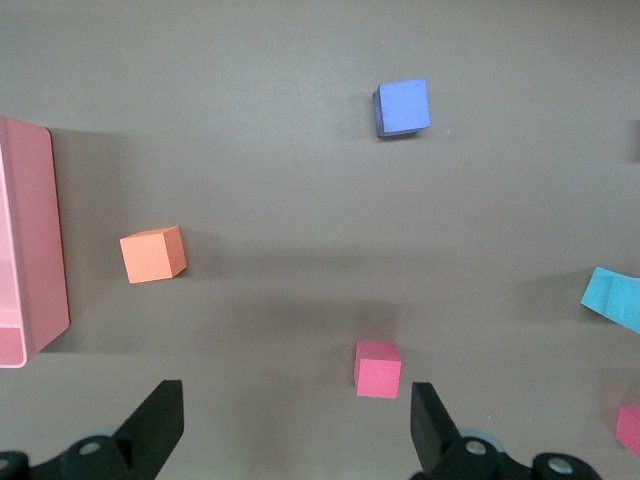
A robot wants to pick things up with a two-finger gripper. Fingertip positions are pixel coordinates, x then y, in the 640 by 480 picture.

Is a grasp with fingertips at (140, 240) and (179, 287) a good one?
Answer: No

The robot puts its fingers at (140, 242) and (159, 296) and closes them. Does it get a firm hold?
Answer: No

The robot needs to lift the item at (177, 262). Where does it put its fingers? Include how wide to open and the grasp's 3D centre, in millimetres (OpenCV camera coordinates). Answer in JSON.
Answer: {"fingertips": [[153, 224], [163, 280]], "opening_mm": 82, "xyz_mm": [-232, 12, 545]}

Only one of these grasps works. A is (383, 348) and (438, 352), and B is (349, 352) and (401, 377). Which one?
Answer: B

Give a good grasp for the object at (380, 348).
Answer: [[349, 366], [402, 369]]

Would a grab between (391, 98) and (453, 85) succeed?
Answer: No

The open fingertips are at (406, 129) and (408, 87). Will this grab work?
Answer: No

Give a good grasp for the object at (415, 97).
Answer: [[375, 85], [425, 131]]

